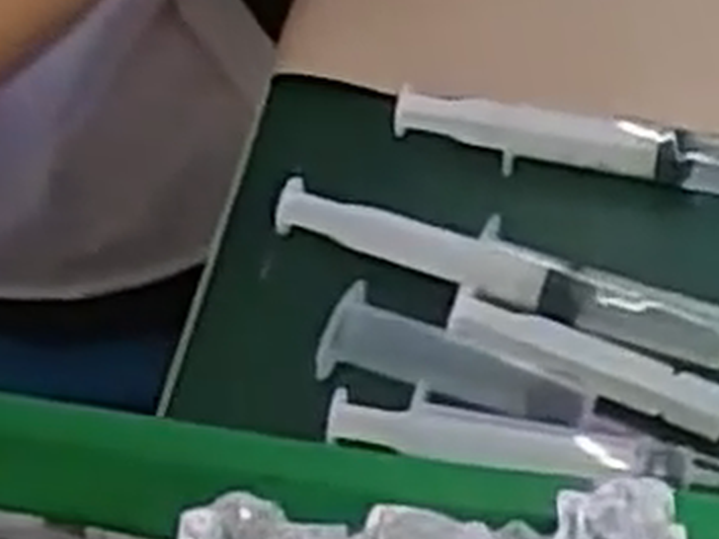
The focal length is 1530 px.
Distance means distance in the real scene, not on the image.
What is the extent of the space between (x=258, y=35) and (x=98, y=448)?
0.395 meters

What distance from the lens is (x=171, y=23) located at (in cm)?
76.9

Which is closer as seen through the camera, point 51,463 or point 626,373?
point 51,463

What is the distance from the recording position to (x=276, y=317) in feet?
1.845

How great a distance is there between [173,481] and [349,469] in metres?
0.048

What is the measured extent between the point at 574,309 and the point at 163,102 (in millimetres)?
291

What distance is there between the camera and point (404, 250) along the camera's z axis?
558 millimetres

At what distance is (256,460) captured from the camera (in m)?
0.415

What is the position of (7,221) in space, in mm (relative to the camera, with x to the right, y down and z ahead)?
(-165, -22, 743)

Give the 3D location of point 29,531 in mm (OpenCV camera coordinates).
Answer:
(-96, 77, 459)

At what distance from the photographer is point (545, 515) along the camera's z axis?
1.301 ft

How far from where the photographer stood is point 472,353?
52.3 centimetres

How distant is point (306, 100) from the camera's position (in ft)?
2.020

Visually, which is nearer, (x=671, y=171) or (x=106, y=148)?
(x=671, y=171)

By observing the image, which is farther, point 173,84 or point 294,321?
point 173,84

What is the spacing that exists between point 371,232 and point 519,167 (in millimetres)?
70

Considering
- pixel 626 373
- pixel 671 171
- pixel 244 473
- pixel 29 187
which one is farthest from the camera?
pixel 29 187

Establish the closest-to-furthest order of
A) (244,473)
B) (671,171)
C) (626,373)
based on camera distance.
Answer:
(244,473)
(626,373)
(671,171)

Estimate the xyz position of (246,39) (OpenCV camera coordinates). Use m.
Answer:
(-0.057, -0.117, 0.790)

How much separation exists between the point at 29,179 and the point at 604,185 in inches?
11.09

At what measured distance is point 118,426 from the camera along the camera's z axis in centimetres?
42.3

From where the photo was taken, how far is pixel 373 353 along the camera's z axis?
52.7 centimetres

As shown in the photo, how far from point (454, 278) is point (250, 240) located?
0.260 ft
